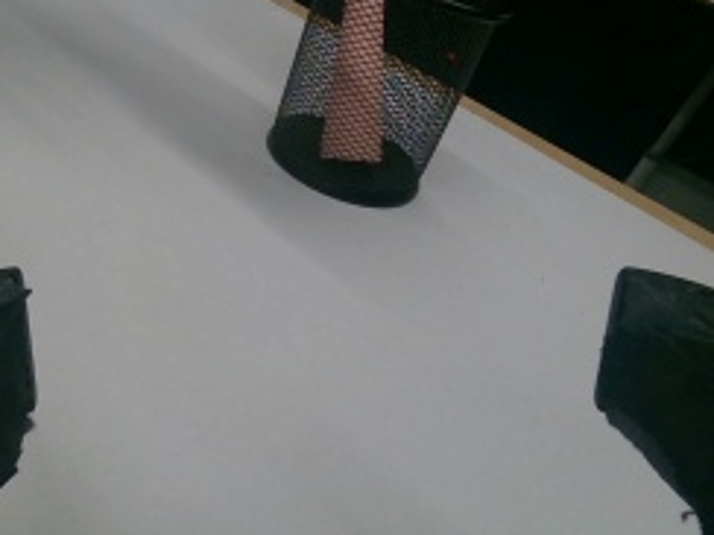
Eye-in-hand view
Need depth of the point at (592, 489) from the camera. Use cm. ~21.4 cm
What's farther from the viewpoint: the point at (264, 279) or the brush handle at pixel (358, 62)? the brush handle at pixel (358, 62)
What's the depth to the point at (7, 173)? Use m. ~0.226 m
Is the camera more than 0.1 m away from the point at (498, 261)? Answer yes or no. yes
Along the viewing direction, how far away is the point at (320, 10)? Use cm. ~27.9 cm
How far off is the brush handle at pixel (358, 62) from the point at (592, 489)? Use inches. ~7.2 in
